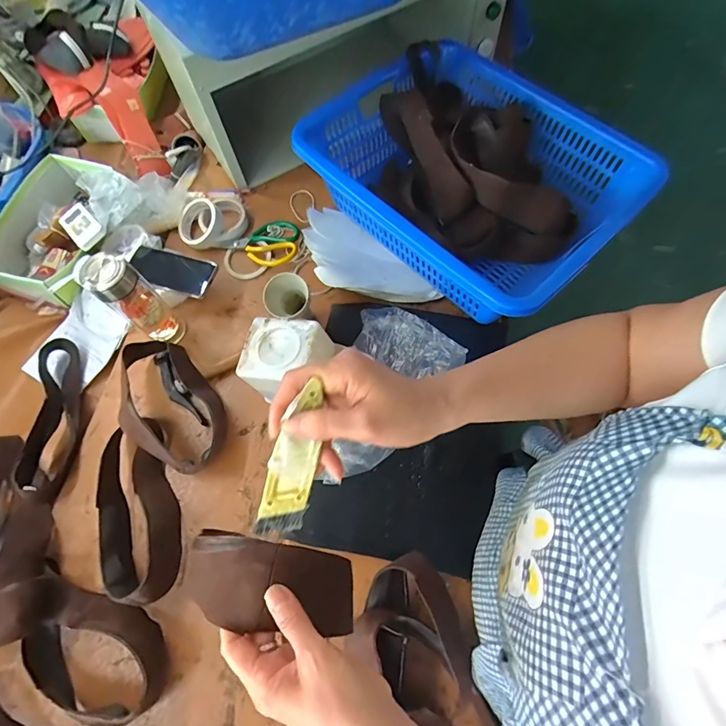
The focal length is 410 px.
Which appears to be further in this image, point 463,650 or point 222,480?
point 222,480

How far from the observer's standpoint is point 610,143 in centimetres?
64.4

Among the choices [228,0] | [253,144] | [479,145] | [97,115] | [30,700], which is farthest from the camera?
[253,144]

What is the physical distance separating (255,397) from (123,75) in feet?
2.701

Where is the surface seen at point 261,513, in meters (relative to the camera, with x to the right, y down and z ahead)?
(-0.080, 0.119, 0.326)

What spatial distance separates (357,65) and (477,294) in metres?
0.914

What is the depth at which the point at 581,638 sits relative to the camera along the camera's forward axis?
217 mm

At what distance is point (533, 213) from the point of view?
25.52 inches

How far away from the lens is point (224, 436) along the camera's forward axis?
26.86 inches

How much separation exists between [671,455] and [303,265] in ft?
2.240

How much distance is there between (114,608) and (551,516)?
61.0 cm

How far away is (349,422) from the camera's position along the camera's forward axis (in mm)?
283

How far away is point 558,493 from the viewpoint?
0.269 metres

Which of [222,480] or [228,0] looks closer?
[228,0]

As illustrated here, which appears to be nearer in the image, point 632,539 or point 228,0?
point 632,539

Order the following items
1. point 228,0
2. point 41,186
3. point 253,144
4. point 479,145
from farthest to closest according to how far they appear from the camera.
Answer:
point 253,144, point 41,186, point 479,145, point 228,0

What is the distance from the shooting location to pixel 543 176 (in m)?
0.748

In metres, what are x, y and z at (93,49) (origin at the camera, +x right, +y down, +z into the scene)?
(-0.597, -0.695, 0.915)

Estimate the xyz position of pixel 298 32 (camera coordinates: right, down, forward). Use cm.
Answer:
(-9.2, -47.1, 58.9)

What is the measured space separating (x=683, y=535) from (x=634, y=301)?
188.2cm

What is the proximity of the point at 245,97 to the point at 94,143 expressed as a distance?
40.2 centimetres

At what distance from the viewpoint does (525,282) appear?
0.749 metres

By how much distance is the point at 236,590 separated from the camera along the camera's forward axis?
1.070 ft
